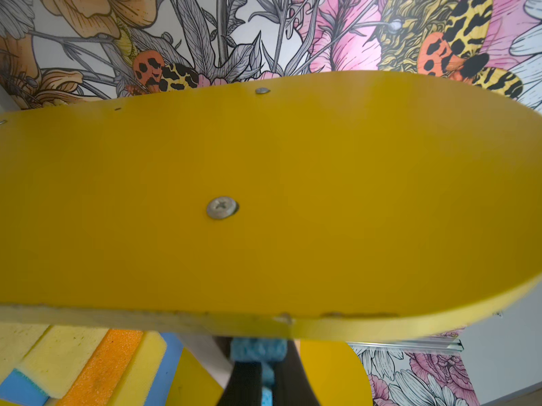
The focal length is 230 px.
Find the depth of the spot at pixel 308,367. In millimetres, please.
477mm
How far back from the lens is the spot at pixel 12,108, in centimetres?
34.9cm
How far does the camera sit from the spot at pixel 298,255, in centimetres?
6.7cm
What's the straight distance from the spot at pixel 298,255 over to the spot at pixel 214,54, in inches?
12.3in
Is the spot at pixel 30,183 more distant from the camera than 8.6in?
nope
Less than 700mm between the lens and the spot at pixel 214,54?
yep
